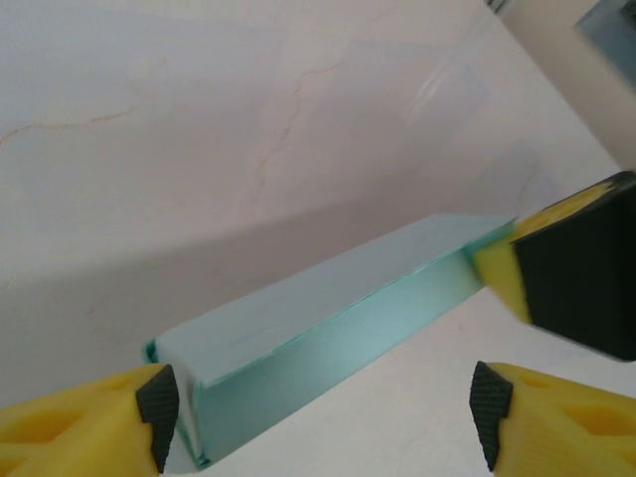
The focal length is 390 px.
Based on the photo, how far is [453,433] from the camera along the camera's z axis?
0.254 meters

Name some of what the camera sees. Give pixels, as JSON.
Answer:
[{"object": "paper box", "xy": [298, 303]}]

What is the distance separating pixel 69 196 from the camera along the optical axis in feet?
0.764

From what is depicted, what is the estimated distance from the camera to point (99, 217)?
0.769 ft

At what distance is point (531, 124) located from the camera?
0.516m

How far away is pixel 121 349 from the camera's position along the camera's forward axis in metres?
0.205

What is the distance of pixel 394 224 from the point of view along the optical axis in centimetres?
32.7

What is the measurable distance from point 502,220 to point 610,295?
0.187 ft

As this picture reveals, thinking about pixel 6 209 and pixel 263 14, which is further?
pixel 263 14

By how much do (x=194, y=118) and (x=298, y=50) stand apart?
158 millimetres

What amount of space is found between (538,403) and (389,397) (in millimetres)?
193

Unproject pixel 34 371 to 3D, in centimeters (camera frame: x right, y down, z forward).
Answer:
(-13.6, 6.4, 18.6)

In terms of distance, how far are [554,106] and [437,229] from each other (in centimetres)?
52.4

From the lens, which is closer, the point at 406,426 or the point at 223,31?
the point at 406,426

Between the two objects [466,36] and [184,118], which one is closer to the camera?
[184,118]

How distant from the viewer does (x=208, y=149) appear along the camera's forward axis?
291 millimetres

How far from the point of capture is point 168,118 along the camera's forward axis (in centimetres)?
29.0

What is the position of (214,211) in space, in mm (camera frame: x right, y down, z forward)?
(-71, -18, 267)
